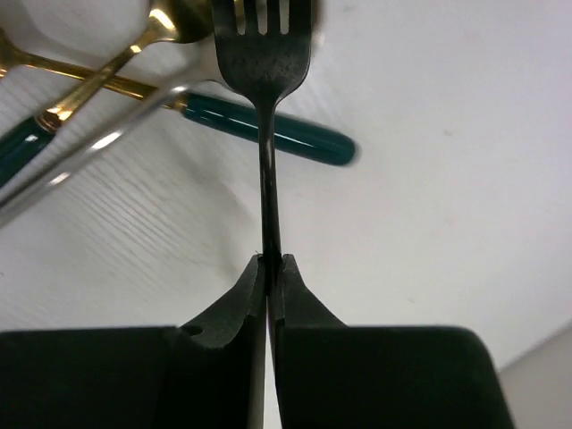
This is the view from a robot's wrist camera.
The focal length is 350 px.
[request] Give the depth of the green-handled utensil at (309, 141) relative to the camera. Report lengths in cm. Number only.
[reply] 16.4
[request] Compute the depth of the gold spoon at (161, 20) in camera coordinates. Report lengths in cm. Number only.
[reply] 12.5
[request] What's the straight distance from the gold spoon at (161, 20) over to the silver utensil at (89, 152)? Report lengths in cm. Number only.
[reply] 5.9
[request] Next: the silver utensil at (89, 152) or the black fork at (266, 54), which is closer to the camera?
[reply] black fork
